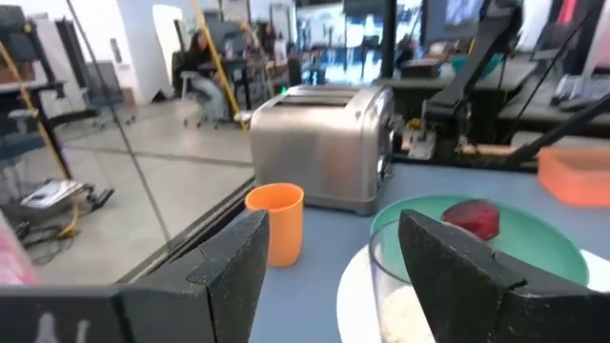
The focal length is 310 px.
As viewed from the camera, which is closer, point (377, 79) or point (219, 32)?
point (377, 79)

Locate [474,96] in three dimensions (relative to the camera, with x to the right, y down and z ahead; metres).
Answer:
(0.525, -0.245, 0.966)

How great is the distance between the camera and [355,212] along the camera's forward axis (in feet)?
1.859

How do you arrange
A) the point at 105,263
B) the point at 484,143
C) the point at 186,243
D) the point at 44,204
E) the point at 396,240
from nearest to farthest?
the point at 396,240, the point at 186,243, the point at 484,143, the point at 105,263, the point at 44,204

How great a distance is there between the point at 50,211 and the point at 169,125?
2.869m

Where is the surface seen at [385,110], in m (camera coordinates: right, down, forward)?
(0.149, -0.121, 0.590)

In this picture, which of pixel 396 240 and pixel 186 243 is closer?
pixel 396 240

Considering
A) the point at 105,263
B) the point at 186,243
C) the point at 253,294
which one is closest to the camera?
the point at 253,294

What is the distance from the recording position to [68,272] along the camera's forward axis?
1835mm

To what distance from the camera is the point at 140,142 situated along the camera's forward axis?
13.929 feet

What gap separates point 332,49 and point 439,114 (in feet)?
14.640

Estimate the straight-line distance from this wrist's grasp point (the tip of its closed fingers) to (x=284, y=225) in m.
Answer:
0.303

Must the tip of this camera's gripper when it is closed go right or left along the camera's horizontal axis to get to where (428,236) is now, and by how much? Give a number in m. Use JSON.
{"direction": "right", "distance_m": 0.024}

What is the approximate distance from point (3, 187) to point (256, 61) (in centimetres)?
319.1

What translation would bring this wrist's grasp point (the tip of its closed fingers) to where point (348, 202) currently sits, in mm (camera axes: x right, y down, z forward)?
(63, 31, 446)

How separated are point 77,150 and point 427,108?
15.639 ft

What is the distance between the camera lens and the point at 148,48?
5577 millimetres

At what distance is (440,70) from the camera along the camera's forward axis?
3.616 feet

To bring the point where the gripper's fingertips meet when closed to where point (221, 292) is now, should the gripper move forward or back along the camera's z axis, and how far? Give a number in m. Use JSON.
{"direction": "back", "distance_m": 0.044}

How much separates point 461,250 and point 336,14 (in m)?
5.179

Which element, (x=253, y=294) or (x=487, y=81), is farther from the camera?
(x=487, y=81)

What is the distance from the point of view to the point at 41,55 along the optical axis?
210.8 centimetres

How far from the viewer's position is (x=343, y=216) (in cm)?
55.8

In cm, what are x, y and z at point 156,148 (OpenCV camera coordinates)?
(-192.4, -33.6, 392.5)

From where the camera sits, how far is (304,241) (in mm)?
500

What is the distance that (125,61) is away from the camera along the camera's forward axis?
5399 millimetres

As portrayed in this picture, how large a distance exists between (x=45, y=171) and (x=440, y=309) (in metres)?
4.195
